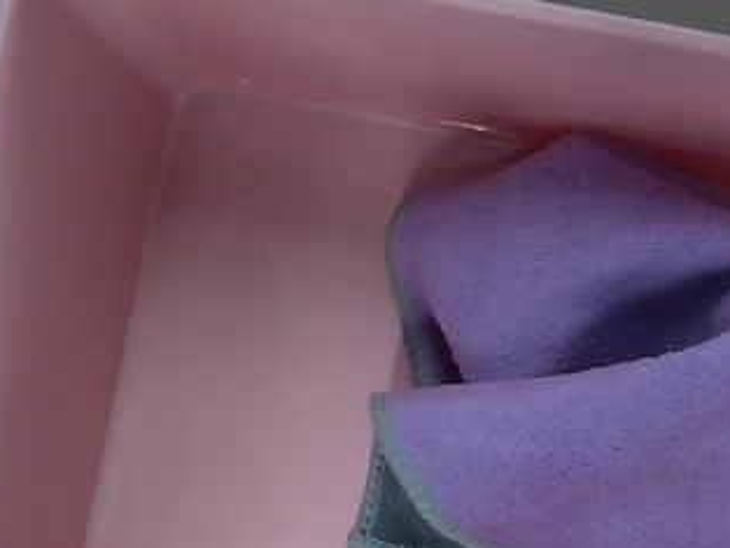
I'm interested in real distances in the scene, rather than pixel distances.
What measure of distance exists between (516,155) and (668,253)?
0.074m

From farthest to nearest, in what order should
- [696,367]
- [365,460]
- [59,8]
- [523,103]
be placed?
1. [365,460]
2. [523,103]
3. [59,8]
4. [696,367]

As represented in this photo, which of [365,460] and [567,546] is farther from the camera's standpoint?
[365,460]

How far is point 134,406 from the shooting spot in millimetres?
343

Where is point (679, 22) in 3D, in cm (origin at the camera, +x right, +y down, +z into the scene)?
(9.7, -7.7, 33.5)

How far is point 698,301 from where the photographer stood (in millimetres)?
278

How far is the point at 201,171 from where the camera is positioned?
1.138ft

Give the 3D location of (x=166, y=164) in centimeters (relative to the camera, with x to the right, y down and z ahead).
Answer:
(-6.2, -3.4, 34.8)

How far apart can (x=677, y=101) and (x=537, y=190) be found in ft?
0.145

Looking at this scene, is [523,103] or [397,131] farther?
[397,131]

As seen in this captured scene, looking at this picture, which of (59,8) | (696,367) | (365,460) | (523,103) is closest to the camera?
(696,367)

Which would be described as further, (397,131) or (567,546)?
(397,131)

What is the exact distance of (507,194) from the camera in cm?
29.5

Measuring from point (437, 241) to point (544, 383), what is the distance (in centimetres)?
5.6

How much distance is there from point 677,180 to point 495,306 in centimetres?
6.9

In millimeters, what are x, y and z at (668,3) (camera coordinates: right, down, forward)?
(93, -83, 336)

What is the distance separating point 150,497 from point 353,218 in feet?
0.357

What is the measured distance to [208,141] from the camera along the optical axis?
13.68 inches

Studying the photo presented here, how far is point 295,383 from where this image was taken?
33.7 centimetres

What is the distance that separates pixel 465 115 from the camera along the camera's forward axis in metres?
0.325

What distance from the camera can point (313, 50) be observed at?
0.966ft

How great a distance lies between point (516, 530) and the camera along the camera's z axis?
272 mm

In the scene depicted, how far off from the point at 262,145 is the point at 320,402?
83mm
